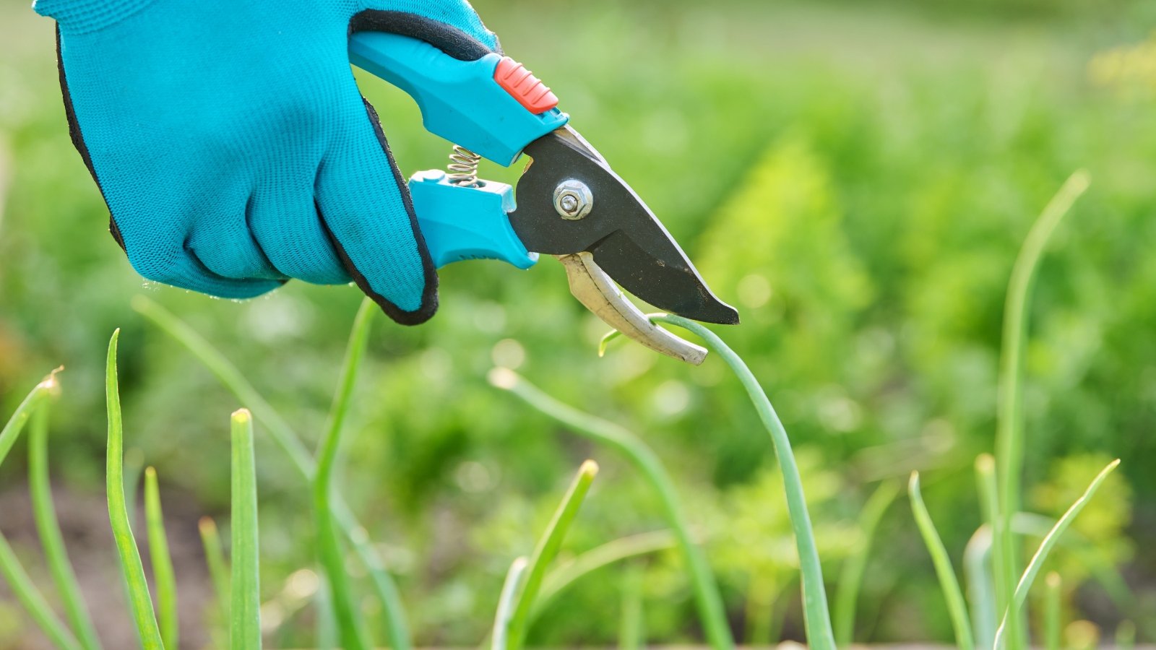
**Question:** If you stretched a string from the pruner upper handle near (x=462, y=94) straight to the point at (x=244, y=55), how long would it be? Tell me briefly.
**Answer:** Around 60 mm, point to point.

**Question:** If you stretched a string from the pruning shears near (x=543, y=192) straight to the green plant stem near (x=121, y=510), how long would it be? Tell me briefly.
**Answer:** Around 143 mm, point to point.

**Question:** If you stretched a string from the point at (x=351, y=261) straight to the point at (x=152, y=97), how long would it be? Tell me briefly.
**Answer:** Around 71 mm, point to point.

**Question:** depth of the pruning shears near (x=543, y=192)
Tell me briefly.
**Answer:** It's 474 mm away.

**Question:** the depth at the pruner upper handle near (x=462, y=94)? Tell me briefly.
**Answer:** It's 461 mm away.

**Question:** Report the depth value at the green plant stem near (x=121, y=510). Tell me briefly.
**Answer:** Approximately 446 mm.

